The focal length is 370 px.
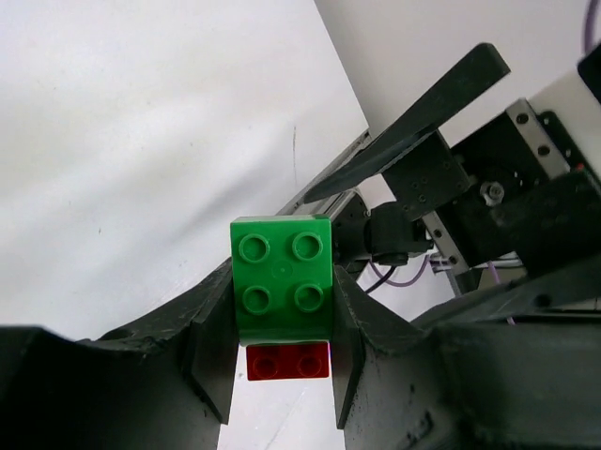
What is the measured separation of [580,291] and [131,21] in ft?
1.519

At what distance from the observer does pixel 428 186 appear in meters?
0.235

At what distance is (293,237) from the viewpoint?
115mm

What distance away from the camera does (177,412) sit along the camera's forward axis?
7.0 centimetres

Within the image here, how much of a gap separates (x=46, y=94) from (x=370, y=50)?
0.570 meters

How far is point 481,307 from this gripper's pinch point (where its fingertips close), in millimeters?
107

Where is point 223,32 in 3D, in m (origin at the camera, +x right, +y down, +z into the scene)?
(-0.102, -0.263, 0.490)

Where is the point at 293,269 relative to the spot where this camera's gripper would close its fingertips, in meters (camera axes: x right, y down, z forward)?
(0.004, -0.004, -0.033)

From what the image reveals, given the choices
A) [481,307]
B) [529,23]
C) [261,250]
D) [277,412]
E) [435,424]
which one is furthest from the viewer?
[529,23]

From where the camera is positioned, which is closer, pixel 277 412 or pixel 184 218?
pixel 184 218

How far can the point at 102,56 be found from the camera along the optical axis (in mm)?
367

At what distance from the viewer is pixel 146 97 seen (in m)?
0.397

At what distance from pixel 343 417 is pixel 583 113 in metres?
0.186

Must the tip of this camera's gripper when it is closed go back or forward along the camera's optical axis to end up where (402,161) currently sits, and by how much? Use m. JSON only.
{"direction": "forward", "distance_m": 0.092}

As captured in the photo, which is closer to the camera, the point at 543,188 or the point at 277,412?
the point at 543,188

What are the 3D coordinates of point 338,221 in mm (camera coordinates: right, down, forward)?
(62, -11, 603)

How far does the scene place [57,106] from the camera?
0.331 meters

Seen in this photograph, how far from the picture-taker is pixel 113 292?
346 millimetres

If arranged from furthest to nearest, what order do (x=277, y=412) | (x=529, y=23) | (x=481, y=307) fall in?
(x=529, y=23) → (x=277, y=412) → (x=481, y=307)

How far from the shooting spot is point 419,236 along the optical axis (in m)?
0.489

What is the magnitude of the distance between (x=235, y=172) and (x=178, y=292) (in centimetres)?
16.9

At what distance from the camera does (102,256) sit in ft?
1.127

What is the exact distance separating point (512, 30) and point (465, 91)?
20.30 inches

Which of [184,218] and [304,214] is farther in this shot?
[304,214]

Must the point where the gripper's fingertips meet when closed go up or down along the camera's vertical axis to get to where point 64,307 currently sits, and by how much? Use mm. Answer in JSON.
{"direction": "down", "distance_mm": 52}

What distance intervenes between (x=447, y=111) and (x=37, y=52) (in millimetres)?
352

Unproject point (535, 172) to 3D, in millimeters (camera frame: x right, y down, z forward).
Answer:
(131, -31, 203)
